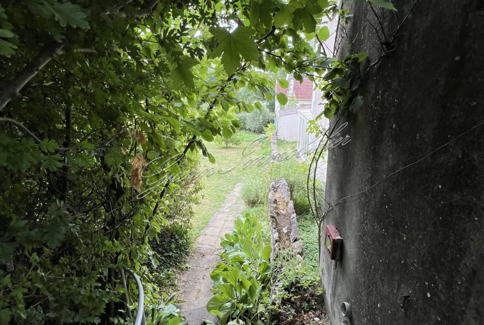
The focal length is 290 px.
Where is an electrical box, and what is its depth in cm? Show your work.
Position in the image: (333, 242)
Edges: (329, 225), (336, 260)
Size in pixels = √((336 − 329)² + (260 − 225)²) = 36 px
Real size ≈ 18.3 cm
Distance = focal length × real size ÷ size in pixels = 290 × 18.3 ÷ 36 = 147.4 cm
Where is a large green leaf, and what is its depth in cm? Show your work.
Position in the image: (234, 47)
Edges: (210, 32), (258, 54)
Size in pixels = √((258 − 210)² + (54 − 32)²) = 53 px
Real size ≈ 17.5 cm
Distance = focal length × real size ÷ size in pixels = 290 × 17.5 ÷ 53 = 95.8 cm
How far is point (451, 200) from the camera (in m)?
0.922
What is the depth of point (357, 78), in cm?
129.3
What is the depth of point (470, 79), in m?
0.896
